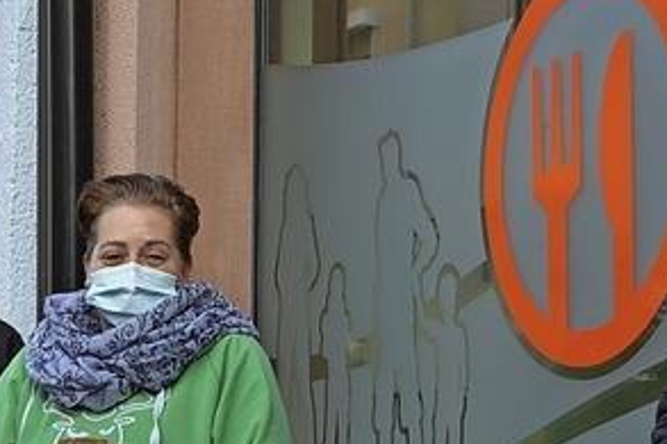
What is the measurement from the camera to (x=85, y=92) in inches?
261

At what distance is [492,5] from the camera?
540 centimetres

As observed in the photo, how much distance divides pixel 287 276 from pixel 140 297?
241 cm

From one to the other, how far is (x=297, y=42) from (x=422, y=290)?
1.06 meters

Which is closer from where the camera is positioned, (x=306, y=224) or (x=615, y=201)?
(x=615, y=201)

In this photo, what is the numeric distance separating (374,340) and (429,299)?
0.97ft

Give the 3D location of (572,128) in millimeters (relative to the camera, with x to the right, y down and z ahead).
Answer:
(568, -222, 4982)

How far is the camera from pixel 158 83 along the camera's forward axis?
617 centimetres

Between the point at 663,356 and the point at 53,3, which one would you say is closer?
the point at 663,356

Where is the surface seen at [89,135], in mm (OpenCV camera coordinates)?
(-757, -268, 6599)

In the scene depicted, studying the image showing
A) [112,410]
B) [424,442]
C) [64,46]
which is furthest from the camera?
[64,46]

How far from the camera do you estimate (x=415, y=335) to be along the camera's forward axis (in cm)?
558

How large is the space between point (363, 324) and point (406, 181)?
44 centimetres

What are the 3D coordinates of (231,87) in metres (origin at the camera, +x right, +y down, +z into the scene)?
(-0.30, -0.40, 6.25)

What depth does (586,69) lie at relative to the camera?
4964mm

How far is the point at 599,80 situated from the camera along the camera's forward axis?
193 inches

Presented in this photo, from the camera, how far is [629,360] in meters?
4.70

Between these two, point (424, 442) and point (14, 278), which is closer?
point (424, 442)

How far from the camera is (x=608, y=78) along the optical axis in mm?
4886

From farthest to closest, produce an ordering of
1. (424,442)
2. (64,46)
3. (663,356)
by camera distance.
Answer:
(64,46)
(424,442)
(663,356)

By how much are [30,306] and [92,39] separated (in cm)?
87

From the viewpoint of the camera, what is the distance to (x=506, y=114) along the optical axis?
5.27 m

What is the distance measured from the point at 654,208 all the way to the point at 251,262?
72.0 inches
